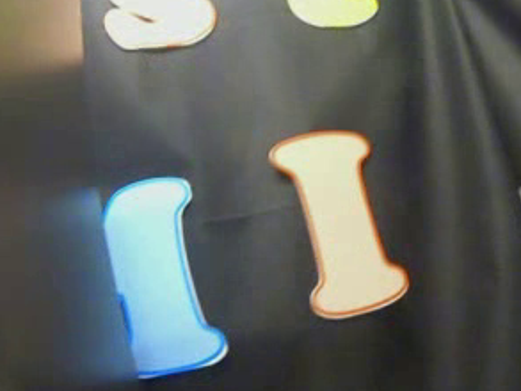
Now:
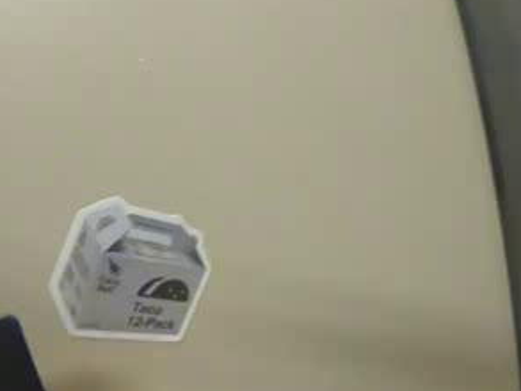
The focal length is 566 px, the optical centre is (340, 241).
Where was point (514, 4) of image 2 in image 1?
[261, 58]
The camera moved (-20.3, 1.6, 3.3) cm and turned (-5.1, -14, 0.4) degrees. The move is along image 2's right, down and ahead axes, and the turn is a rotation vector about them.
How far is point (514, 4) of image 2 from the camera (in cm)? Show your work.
Match in image 1: (261, 58)
Lens distortion: too large to triangulate
Depth ≈ 79.9 cm
